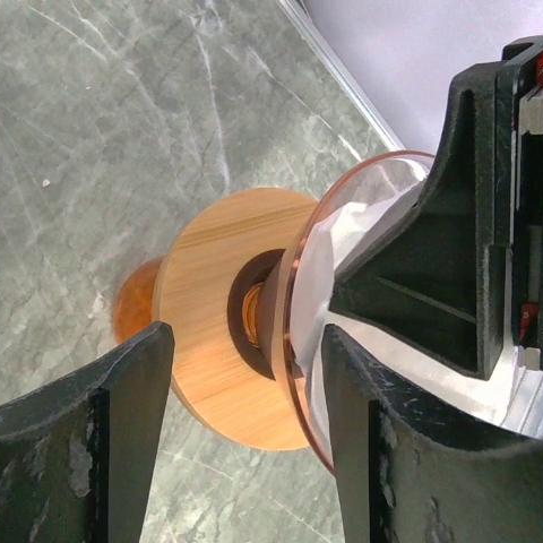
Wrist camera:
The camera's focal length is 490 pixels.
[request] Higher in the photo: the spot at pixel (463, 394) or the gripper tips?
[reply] the gripper tips
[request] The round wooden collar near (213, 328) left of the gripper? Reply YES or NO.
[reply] YES
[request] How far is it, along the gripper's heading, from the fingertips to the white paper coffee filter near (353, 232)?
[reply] about 0.018 metres
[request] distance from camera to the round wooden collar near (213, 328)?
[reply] about 0.206 metres
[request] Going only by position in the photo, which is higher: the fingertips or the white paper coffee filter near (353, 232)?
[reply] the white paper coffee filter near (353, 232)
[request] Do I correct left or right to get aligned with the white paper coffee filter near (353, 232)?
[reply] right
